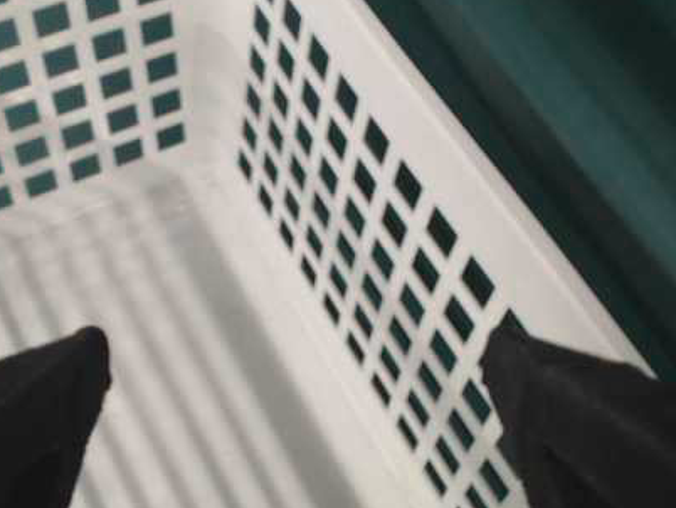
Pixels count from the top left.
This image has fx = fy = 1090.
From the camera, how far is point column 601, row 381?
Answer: 12.4 cm.
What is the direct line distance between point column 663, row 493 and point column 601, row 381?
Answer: 2.6 cm.
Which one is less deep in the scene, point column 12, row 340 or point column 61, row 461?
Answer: Point column 61, row 461.
